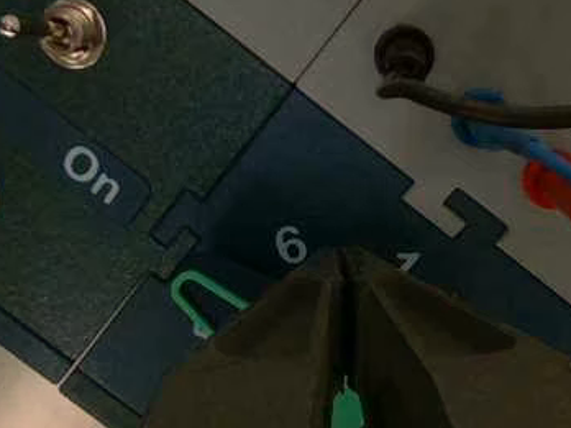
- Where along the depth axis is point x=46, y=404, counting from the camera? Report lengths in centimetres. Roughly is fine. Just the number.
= 30
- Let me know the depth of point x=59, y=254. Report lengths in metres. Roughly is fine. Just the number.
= 0.18
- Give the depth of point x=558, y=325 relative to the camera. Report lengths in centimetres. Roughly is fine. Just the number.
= 17
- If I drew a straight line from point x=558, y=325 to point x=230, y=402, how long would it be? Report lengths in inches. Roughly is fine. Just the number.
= 5
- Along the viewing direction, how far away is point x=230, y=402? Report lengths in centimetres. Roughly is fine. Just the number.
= 7
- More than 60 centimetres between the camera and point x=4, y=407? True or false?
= False.
